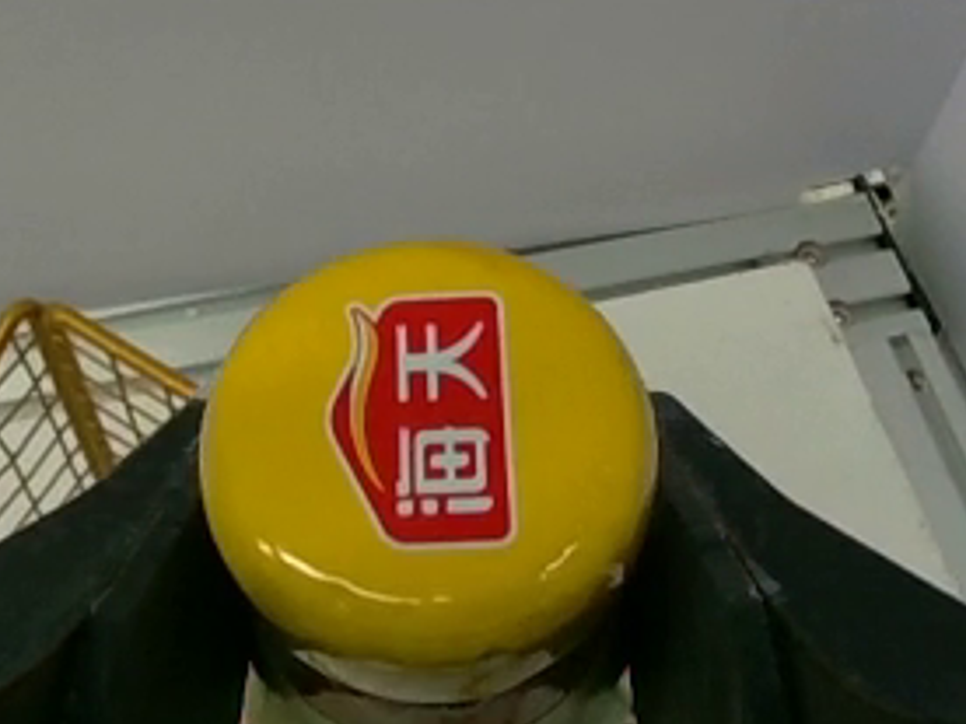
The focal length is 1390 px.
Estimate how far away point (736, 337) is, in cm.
53.2
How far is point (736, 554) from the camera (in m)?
0.09
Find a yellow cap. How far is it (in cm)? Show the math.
Position in the image: (428, 445)
Edge pixels: (201, 456), (652, 456)
Size in the image = 652 − 201 = 451 px
True size ≈ 3.3 cm
Depth = focal length × true size / size in the image = 1390 × 3.3 / 451 = 10.2 cm
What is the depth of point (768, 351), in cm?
52.8
